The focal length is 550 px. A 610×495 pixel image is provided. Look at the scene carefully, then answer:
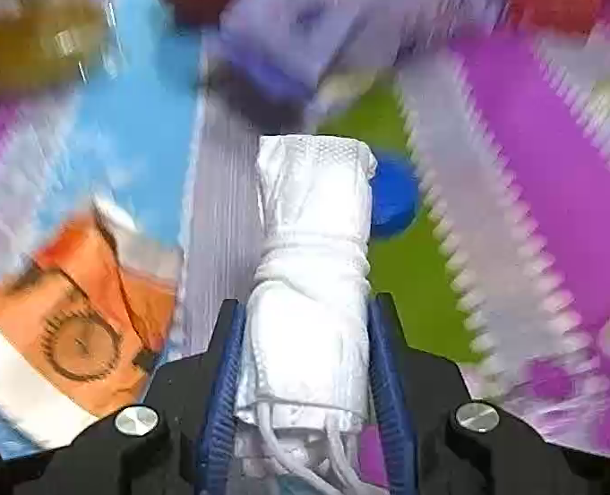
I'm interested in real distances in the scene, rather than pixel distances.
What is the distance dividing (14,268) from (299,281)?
0.152 metres

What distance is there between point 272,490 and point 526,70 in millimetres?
244

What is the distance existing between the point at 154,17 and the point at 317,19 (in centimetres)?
16.5

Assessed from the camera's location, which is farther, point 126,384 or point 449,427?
point 126,384

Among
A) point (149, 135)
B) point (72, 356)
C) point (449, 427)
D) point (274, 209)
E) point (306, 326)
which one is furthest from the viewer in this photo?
point (149, 135)

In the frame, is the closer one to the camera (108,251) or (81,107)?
(108,251)

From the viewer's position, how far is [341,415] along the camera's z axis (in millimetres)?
100

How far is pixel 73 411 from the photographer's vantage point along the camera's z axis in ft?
0.499

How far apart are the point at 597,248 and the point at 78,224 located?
0.636 ft

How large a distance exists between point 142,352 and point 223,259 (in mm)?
50

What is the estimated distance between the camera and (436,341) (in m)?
0.175

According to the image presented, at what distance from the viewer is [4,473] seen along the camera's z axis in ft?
0.220

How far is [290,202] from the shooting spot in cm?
13.1

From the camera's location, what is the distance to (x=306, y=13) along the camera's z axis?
0.784 feet

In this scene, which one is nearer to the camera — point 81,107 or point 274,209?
point 274,209

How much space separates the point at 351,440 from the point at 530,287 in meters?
0.112

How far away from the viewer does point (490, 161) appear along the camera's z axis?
0.227 metres

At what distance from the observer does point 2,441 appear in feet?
0.517

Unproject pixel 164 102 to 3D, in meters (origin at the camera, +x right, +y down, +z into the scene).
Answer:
(-0.074, -0.075, 0.274)

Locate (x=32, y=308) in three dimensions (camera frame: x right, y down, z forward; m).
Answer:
(-0.086, 0.021, 0.159)

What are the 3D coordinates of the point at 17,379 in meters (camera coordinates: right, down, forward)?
(-0.086, 0.042, 0.148)

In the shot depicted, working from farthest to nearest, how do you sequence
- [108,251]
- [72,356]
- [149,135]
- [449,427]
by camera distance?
[149,135] → [108,251] → [72,356] → [449,427]

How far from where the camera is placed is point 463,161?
229 mm
